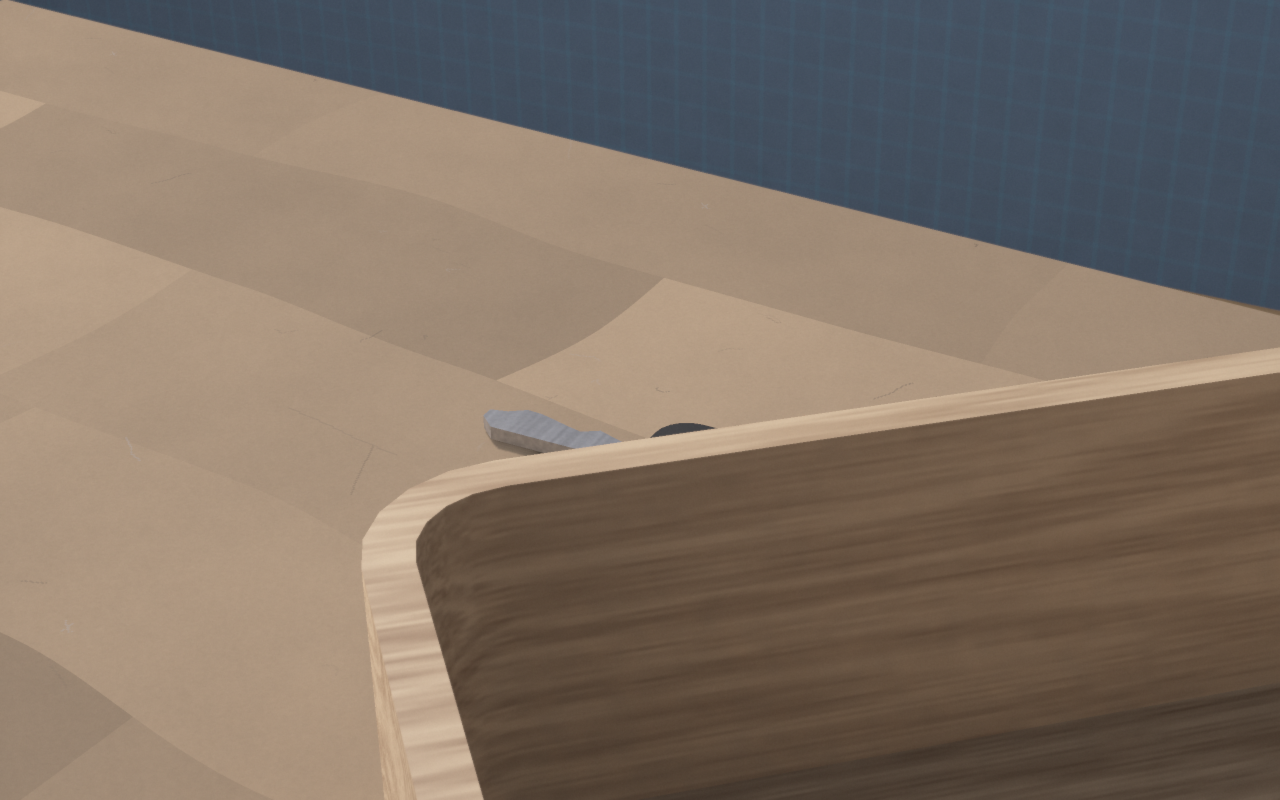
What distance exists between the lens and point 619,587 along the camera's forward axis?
0.767ft

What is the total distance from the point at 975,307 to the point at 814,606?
142 mm

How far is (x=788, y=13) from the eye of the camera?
8.437ft

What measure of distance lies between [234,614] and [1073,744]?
0.394ft

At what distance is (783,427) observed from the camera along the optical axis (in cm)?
23.3

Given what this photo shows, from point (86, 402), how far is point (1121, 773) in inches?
7.38

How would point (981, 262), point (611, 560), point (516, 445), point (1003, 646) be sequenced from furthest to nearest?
point (981, 262), point (516, 445), point (1003, 646), point (611, 560)

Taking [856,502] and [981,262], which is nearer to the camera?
[856,502]

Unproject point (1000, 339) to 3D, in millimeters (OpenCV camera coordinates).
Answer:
(65, -11, 361)

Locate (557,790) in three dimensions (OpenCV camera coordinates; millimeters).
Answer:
(-10, 48, 246)

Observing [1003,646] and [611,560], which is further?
[1003,646]

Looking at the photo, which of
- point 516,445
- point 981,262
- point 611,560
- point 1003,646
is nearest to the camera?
point 611,560

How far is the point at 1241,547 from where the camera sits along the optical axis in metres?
0.255

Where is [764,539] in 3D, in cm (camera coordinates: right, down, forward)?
(1.5, 1.6, 23.6)

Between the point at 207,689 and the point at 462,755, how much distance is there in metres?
0.103

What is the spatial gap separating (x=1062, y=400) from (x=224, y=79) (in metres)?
0.296

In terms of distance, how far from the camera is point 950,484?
239 millimetres

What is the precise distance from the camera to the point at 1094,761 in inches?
10.06

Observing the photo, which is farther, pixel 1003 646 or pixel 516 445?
pixel 516 445

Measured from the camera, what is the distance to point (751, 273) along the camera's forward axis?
1.265 feet

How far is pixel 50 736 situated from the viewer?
0.877ft

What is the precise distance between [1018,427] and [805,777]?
53mm

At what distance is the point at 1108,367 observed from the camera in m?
0.351
